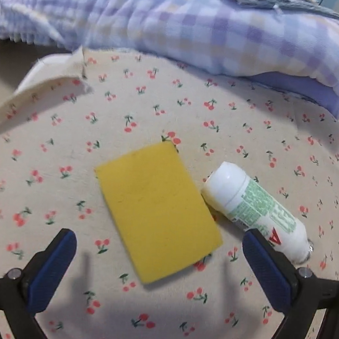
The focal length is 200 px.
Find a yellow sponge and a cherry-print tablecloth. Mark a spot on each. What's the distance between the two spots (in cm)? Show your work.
Yellow sponge: pixel (159, 210), depth ≈ 12.4 cm
Cherry-print tablecloth: pixel (102, 124), depth ≈ 17.9 cm
Difference in the image plane ≈ 8.8 cm
Depth difference = 17.9 - 12.4 = 5.5 cm
Straight-line distance = √(difference in the image plane² + depth difference²) = √(8.8² + 5.5²) = 10.4 cm
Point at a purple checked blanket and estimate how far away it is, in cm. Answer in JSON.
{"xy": [167, 16], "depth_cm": 18.8}
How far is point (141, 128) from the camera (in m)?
0.18
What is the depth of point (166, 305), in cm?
12.8
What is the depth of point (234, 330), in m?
0.12
